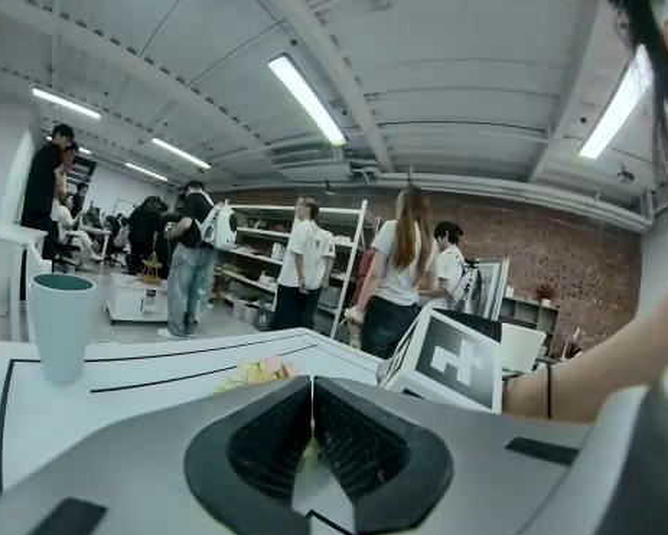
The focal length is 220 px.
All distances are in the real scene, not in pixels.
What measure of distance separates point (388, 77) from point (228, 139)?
2.733m

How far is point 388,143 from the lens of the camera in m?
2.644

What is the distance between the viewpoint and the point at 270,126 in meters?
2.702

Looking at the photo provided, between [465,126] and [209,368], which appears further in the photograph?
[465,126]

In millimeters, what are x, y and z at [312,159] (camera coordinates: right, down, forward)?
(-294, -1598, 3002)

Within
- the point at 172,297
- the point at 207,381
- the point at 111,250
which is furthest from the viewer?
the point at 111,250

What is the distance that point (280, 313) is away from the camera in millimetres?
1985

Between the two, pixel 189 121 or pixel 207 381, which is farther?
pixel 189 121

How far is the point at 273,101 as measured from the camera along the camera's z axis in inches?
85.82

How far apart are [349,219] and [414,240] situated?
1808 mm

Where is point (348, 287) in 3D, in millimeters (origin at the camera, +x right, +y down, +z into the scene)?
(180, 250, 2689)

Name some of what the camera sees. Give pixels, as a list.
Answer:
- teal vase [62, 322]

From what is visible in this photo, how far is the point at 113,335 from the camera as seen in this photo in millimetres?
1245

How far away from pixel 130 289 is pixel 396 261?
2.211 metres

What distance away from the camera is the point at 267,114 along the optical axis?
2.444 metres

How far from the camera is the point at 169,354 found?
0.323 m

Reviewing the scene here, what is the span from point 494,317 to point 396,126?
2.220 m

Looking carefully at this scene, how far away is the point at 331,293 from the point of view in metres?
2.665
